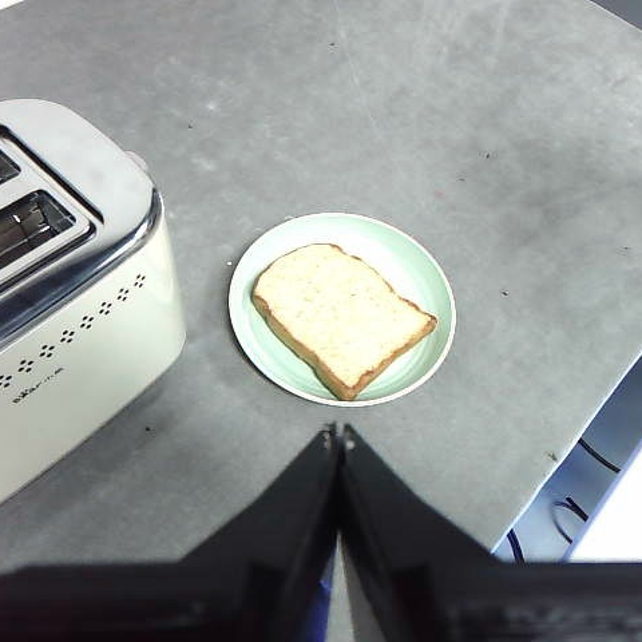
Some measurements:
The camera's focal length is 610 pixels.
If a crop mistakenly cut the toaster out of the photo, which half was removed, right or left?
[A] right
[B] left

B

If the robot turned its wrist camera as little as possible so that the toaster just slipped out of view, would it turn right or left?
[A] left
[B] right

B

